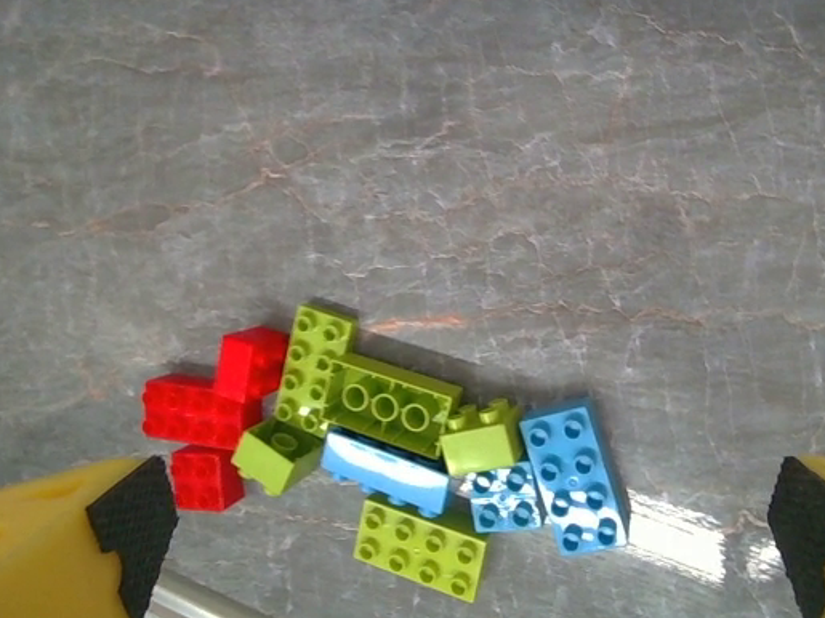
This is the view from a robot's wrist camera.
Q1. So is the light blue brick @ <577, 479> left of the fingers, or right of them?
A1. right

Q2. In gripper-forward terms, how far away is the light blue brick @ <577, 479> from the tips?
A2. 13.6cm

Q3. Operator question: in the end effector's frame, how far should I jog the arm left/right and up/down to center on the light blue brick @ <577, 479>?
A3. 4.8cm right, then 14.1cm down

